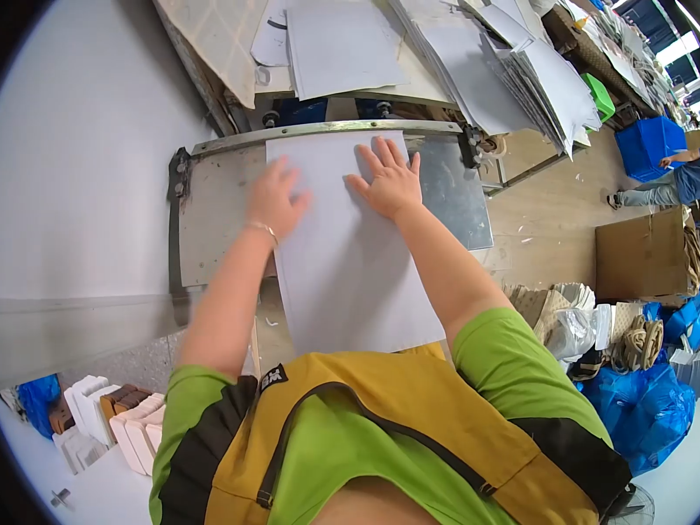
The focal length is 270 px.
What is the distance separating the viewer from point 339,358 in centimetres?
30.5

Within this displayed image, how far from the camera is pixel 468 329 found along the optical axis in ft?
0.910

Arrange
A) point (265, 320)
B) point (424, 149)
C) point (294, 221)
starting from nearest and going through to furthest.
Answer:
point (294, 221) < point (424, 149) < point (265, 320)

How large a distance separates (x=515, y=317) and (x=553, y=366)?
0.083 metres

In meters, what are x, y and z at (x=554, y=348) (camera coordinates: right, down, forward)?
(0.936, 0.413, 0.932)

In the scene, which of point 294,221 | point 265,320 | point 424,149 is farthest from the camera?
point 265,320

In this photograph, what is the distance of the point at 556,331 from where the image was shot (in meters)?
0.968

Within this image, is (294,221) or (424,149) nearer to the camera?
(294,221)

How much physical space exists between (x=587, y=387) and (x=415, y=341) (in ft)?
5.118

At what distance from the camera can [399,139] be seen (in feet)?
1.571

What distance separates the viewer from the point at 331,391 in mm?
248

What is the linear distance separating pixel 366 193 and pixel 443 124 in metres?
0.246

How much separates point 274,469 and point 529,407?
0.216 meters

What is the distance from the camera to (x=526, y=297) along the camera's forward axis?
3.940ft

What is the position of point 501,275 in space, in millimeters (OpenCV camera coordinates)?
(831, 78, 1321)

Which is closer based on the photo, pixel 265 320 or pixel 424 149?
pixel 424 149

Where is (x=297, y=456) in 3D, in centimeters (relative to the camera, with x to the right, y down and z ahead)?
(-4.7, 16.0, 17.7)

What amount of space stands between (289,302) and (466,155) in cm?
45.1

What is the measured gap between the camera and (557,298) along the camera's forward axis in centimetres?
101.0

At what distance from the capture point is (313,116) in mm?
1025

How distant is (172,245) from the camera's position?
18.88 inches

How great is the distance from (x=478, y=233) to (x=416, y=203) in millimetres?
175
